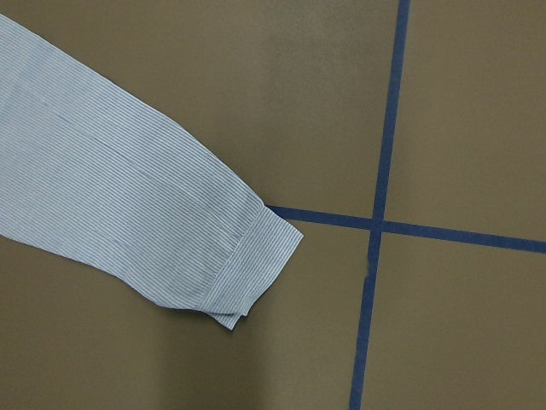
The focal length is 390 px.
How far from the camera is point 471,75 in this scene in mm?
349

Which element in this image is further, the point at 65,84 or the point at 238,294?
the point at 65,84

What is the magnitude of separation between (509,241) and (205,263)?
264 millimetres

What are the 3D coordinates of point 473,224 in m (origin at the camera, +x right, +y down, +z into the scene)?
(0.173, 0.018, 0.341)

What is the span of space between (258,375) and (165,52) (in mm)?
298

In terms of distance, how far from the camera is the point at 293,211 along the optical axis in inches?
13.69

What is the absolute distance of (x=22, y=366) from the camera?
1.132 feet

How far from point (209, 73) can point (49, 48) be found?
0.150m

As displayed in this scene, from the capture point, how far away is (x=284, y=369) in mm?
340

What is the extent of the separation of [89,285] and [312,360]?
207mm

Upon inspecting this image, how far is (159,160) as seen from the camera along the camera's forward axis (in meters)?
0.353

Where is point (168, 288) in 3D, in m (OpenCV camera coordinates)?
(-0.091, 0.073, 0.340)

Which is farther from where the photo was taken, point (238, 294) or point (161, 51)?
point (161, 51)

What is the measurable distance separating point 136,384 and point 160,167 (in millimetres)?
190

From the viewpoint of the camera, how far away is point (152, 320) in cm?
34.6

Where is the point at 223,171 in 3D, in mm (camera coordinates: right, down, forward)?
(-44, -28, 346)

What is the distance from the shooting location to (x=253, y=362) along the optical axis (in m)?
0.341

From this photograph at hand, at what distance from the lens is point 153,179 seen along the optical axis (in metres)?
0.351

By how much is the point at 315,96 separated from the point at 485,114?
15.0 centimetres

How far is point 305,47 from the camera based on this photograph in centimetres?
35.5
